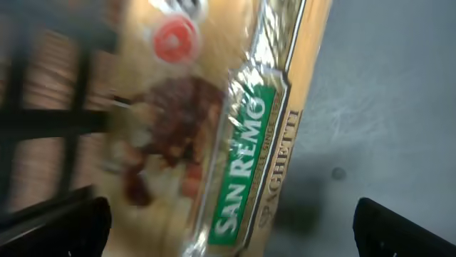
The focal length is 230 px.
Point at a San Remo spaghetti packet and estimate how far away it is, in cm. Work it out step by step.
Position in the image: (211, 79)
Edges: (111, 112), (294, 137)
Apparent size = sqrt((294 - 111)**2 + (137 - 112)**2) = 185 px
Actual size ~ 8.3 cm
Depth = focal length * actual size / apparent size = 230 * 8.3 / 185 = 10.3 cm
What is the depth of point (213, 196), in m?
0.097
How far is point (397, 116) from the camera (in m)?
0.119
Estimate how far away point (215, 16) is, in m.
0.093
